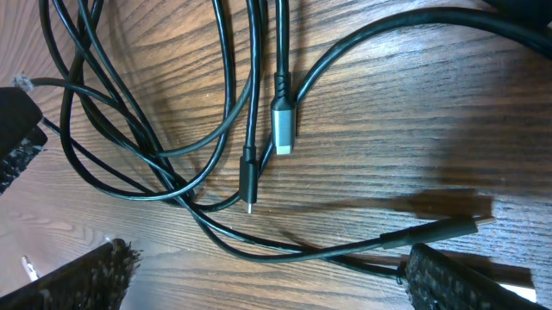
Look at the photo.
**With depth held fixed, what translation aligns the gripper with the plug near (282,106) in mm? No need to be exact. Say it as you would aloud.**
right: four millimetres, up: forty millimetres

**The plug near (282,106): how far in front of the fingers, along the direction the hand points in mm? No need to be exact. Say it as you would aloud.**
forty-seven millimetres

